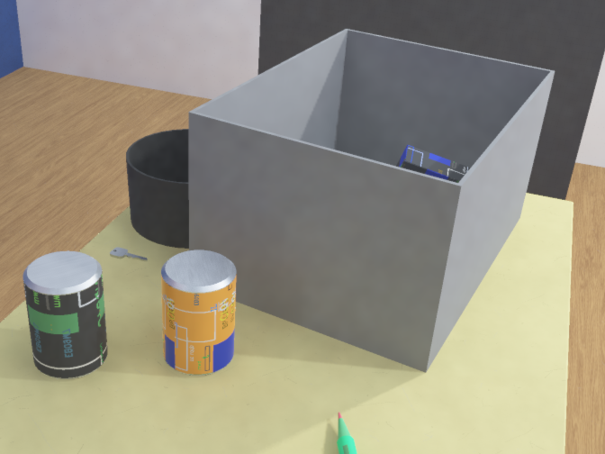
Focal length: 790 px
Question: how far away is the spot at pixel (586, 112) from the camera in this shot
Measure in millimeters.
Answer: Approximately 1396 millimetres.

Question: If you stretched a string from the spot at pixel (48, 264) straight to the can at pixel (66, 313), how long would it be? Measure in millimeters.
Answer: Approximately 56 millimetres.

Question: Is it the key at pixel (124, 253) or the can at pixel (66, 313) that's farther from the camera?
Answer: The key.

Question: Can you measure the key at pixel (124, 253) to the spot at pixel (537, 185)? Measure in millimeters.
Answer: Approximately 837 millimetres.

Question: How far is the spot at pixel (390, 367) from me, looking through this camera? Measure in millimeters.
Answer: Approximately 834 millimetres.

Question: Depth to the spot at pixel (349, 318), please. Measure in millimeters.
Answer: Approximately 848 millimetres.

